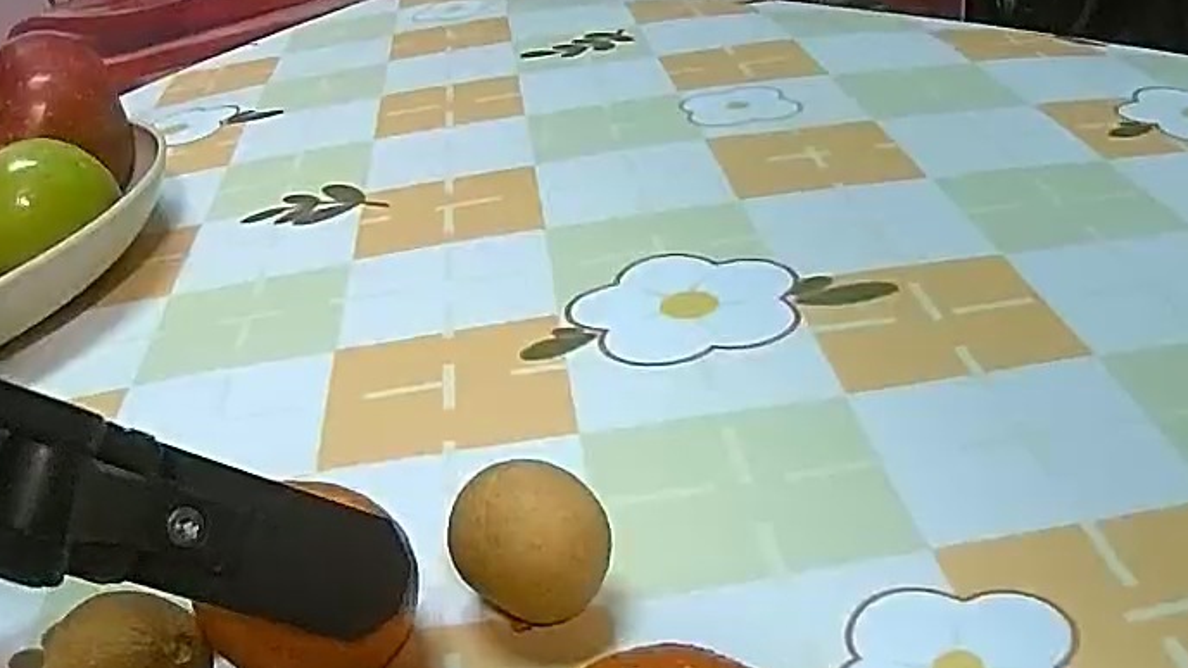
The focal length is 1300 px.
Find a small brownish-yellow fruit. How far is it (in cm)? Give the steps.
Location: (534, 539)
Edges: (463, 490), (599, 588)
Apparent span = √((599 − 463)² + (588 − 490)²) = 168 px
True span ≈ 2.7 cm
Distance = focal length × true span ÷ apparent span = 1300 × 2.7 ÷ 168 = 20.9 cm
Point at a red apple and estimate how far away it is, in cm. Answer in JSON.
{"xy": [44, 88], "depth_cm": 35.8}
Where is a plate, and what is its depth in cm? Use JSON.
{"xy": [35, 290], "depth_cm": 31.3}
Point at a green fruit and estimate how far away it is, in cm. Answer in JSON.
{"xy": [35, 189], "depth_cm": 32.4}
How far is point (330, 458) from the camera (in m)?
0.258
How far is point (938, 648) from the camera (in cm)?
19.2
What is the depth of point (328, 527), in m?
0.161
